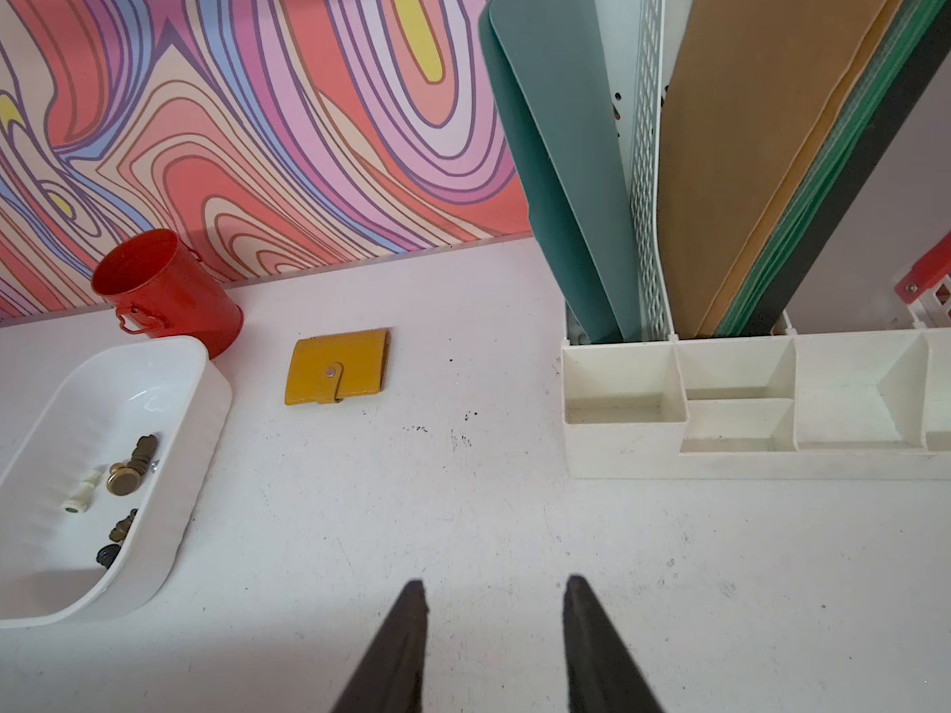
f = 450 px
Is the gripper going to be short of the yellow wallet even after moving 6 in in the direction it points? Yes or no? yes
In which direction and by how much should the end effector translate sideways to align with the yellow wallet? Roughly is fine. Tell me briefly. Approximately 7 in left.
